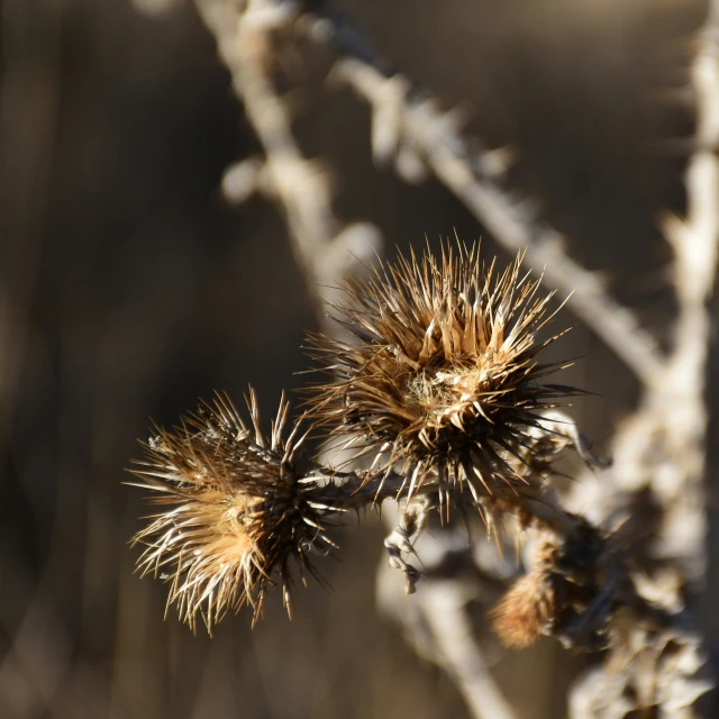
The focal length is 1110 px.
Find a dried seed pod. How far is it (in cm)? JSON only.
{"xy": [439, 370], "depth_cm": 16.9}
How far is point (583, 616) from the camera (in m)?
0.189
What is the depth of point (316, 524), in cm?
16.9
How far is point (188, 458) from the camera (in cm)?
17.6
